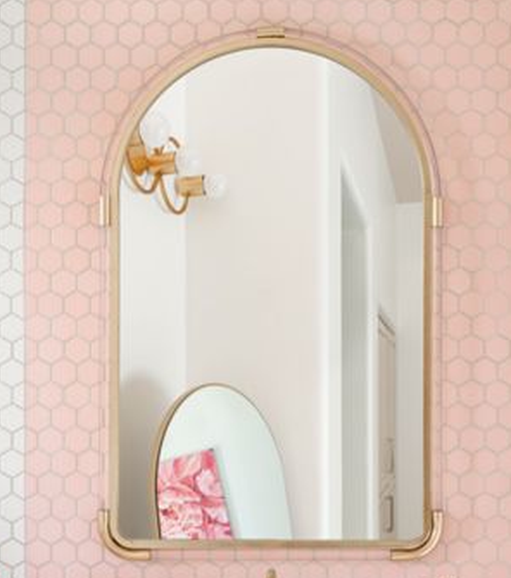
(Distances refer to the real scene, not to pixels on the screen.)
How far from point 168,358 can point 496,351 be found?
0.58 meters

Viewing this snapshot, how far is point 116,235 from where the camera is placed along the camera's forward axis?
2753 mm

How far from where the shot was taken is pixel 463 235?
278 centimetres

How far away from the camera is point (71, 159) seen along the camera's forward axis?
278 cm

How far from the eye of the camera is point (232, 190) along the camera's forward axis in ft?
8.96

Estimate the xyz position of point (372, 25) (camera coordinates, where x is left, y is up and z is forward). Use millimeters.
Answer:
(-208, 471, 2777)

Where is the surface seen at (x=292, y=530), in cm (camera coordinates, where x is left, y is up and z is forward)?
(-6, -42, 274)

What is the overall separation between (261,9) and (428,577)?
3.43 ft

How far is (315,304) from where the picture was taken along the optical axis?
272cm

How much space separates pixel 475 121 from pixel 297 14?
370mm

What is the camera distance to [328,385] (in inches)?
107

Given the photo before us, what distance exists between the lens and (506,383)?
2.77 metres

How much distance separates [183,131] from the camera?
9.01 feet

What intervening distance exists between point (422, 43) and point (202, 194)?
478mm

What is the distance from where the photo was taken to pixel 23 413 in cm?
278

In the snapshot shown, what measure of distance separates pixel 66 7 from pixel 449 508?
1118mm

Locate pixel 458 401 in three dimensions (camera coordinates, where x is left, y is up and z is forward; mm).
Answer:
(-358, -198, 2771)

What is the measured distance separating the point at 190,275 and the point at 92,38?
0.46 meters
